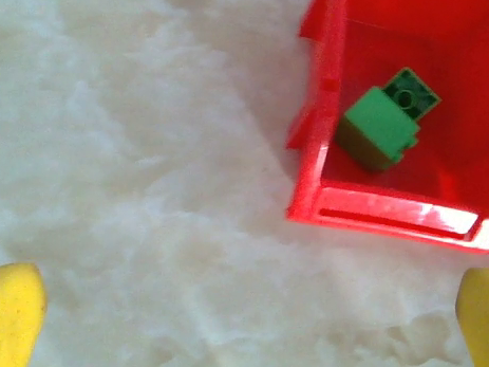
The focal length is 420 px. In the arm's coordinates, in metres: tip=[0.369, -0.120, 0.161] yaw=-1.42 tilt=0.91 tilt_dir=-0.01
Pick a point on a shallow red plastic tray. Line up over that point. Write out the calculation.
Shallow red plastic tray: pixel (457, 15)
Spot straight below the gripper: (194, 312)
Offset right in the image ≈ 0.169 m
Offset up in the image ≈ 0.192 m
Image right, in the arm's axes = (cos(yaw), sin(yaw)) = (cos(-1.42), sin(-1.42)) = (0.150, -0.989)
Image up, in the arm's axes = (-sin(yaw), cos(yaw)) = (0.989, 0.150)
Move = offset right × image right + offset up × image up = 0.169 × (0.150, -0.989) + 0.192 × (0.989, 0.150) = (0.215, -0.138) m
New position = tip + move = (0.369, -0.120) + (0.215, -0.138) = (0.584, -0.258) m
Distance to move = √(0.215² + (-0.138)²) = 0.255 m
Lined up already (within 0.02 m)? 0.255 ≥ 0.02, so no
